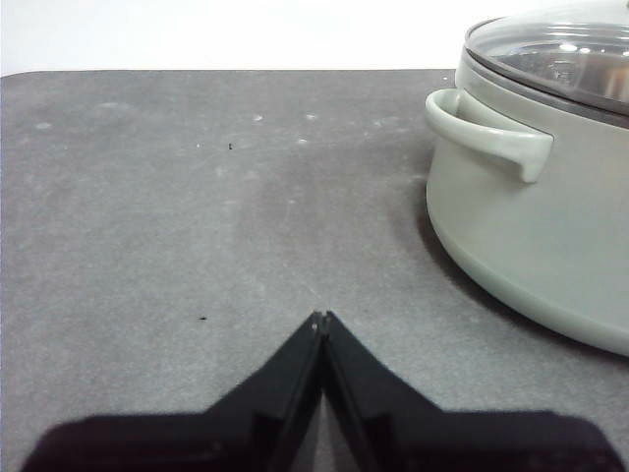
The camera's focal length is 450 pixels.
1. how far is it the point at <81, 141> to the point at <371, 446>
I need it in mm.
496 mm
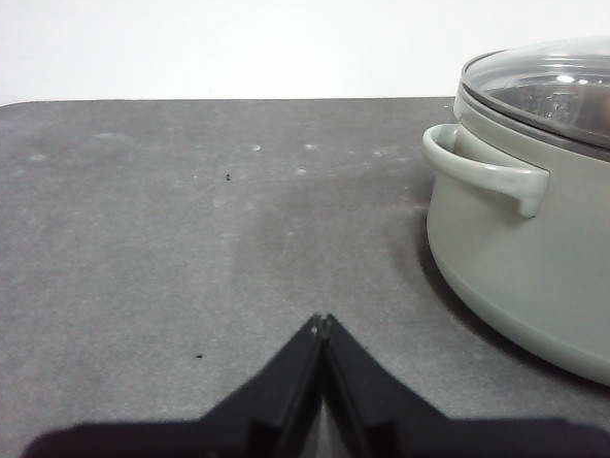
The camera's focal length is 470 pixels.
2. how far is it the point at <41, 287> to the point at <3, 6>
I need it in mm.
526 mm
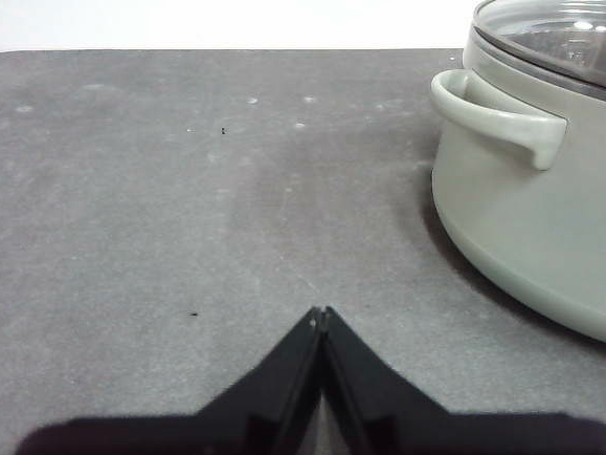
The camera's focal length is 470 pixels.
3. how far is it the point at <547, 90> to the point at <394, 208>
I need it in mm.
168 mm
